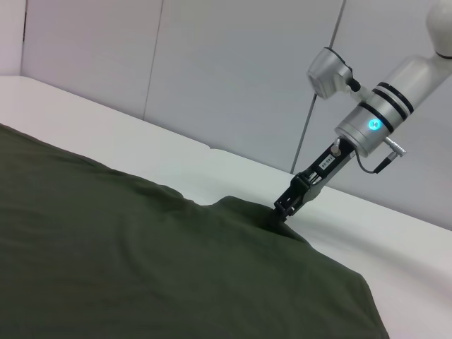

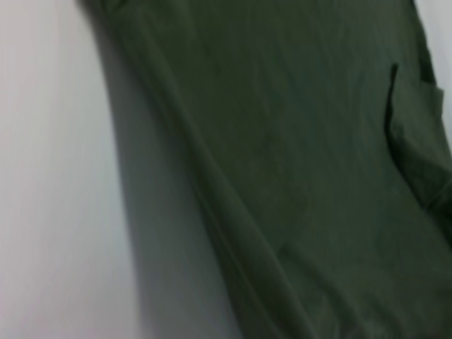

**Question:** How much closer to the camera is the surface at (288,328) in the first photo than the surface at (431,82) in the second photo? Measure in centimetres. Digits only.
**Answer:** 18.6

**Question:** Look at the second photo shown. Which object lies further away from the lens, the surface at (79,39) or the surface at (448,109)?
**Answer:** surface at (448,109)

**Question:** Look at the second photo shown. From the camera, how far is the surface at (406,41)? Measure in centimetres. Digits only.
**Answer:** 56.3

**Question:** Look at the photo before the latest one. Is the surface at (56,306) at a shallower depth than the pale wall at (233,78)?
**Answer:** Yep.

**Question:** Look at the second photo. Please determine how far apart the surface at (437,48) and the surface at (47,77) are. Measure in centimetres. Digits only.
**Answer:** 63.5

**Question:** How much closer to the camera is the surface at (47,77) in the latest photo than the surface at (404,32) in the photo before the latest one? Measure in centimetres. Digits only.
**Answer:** 54.3

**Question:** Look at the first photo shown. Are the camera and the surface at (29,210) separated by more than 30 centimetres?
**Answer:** Yep.

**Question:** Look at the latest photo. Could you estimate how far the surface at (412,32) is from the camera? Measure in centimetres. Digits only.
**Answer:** 58.3

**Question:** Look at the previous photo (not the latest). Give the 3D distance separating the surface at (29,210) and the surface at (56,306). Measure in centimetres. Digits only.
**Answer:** 17.6

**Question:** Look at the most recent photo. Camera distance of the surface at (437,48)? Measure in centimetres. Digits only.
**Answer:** 66.4

